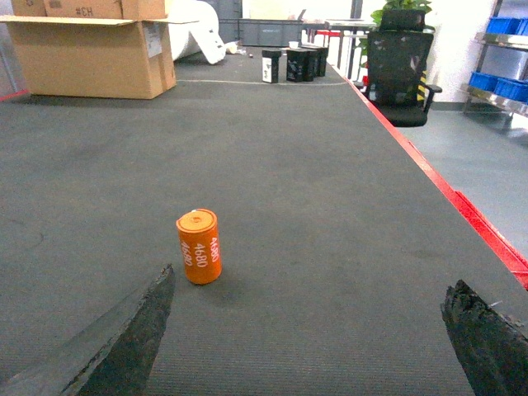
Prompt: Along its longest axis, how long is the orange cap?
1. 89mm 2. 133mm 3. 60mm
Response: 1. 89mm

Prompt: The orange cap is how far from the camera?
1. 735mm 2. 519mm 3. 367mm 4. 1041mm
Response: 3. 367mm

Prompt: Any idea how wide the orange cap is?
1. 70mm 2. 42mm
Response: 2. 42mm

